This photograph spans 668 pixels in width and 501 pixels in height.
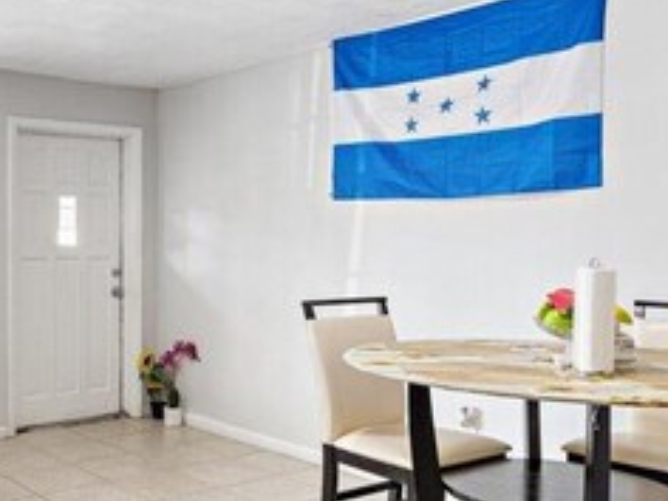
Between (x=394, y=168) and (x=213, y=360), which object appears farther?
(x=213, y=360)

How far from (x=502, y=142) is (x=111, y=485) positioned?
2.52 metres

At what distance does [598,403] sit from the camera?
220 cm

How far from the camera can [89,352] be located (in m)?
5.71

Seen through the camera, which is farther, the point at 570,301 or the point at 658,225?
the point at 658,225

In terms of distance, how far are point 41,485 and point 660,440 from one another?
110 inches

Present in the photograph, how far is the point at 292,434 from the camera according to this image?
5114mm

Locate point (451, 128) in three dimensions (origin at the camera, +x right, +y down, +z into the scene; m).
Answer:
(0.50, -0.57, 4.29)

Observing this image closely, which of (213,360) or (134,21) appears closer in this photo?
(134,21)

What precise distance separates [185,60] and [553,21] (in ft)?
6.91

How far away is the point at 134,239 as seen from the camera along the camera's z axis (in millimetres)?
5854

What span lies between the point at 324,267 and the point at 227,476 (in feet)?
4.20

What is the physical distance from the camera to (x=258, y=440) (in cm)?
529

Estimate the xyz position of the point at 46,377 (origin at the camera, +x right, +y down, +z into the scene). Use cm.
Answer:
(-194, 86, 544)

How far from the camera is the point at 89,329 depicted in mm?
5707

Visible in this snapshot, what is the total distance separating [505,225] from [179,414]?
2696 mm

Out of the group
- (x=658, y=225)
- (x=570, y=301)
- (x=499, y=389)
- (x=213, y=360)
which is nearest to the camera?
(x=499, y=389)

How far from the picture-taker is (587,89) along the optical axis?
3.88 m

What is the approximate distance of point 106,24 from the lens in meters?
4.14

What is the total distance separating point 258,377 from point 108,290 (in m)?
1.33

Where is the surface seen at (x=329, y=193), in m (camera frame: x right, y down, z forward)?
(-0.06, -0.31, 4.87)

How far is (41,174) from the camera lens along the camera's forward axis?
540 centimetres

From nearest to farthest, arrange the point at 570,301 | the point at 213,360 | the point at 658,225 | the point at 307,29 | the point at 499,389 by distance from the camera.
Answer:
the point at 499,389, the point at 570,301, the point at 658,225, the point at 307,29, the point at 213,360
